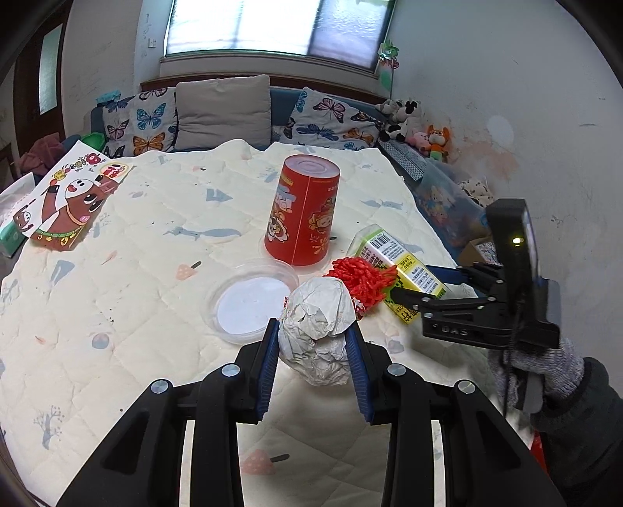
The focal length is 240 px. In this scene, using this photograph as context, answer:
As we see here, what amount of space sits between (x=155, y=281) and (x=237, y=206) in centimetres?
16.7

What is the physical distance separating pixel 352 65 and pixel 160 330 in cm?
256.8

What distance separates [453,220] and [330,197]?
3.040 feet

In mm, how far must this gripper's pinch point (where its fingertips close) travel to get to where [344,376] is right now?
38

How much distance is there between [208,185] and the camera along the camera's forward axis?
0.365 metres

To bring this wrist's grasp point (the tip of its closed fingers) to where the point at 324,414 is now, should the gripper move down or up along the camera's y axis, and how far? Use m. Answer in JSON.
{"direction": "down", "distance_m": 0.090}

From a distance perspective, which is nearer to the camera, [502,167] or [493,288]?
[493,288]

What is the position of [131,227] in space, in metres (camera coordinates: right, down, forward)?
(-0.258, -0.055, 0.272)

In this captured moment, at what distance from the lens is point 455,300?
17.7cm

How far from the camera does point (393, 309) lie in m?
0.256

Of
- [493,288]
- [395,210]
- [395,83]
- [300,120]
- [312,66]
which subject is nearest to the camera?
[493,288]

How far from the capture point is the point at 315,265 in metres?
0.286

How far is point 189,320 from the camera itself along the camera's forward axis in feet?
0.680

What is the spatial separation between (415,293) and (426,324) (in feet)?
0.145

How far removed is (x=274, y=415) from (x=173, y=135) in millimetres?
1577

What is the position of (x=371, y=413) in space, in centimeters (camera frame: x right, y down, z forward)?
(1.9, 4.7, 6.5)

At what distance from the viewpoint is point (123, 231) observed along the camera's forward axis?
26.4cm

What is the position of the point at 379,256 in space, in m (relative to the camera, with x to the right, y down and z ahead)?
(0.072, -0.010, 0.245)

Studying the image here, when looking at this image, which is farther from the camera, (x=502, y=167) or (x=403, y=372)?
(x=502, y=167)

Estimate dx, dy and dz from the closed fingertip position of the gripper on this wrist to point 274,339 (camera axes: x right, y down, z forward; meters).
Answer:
(-0.017, 0.000, -0.022)

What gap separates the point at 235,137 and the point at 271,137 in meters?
0.249

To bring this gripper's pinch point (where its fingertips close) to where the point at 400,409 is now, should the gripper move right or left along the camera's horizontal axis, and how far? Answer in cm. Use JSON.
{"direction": "right", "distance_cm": 2.7}

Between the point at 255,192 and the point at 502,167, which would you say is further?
the point at 502,167

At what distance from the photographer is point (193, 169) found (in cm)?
39.4

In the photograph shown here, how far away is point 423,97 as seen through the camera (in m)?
1.255

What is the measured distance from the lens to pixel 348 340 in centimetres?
11.2

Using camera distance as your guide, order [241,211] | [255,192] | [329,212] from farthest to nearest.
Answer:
[255,192]
[241,211]
[329,212]
